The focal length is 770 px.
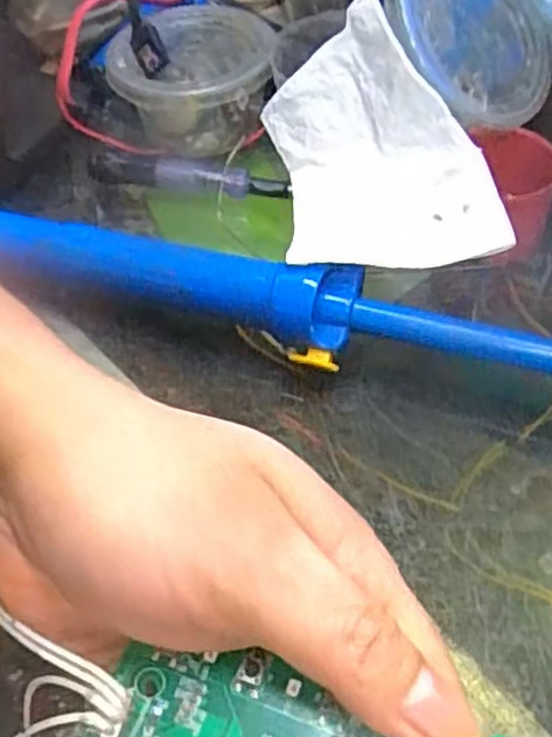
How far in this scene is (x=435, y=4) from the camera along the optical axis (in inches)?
11.80

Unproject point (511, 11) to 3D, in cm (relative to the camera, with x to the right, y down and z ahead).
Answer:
(9.6, -14.4, 30.9)

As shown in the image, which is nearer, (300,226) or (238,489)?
(238,489)

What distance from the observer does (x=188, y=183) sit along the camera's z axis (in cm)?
36.6

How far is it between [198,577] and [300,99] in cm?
22.9

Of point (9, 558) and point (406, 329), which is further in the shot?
point (406, 329)

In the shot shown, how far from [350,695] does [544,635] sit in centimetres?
9.3

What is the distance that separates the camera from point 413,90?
0.288m

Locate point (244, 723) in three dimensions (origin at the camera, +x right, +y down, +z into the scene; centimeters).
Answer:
(-0.7, 8.4, 18.1)

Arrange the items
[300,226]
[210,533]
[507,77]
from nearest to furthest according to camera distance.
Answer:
[210,533] → [507,77] → [300,226]

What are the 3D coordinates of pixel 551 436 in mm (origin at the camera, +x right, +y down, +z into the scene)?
(133, 33, 365)

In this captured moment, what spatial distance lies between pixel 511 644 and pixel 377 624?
81 mm

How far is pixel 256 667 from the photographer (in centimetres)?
18.6

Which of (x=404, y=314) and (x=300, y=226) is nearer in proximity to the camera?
(x=404, y=314)

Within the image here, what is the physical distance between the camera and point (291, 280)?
0.287m

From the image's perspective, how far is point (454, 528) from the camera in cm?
25.8

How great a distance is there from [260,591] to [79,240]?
0.646 feet

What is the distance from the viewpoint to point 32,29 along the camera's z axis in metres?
0.414

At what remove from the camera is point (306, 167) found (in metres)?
0.339

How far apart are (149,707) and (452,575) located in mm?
108

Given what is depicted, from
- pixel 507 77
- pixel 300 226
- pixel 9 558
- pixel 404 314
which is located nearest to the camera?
pixel 9 558

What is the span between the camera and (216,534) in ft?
0.551
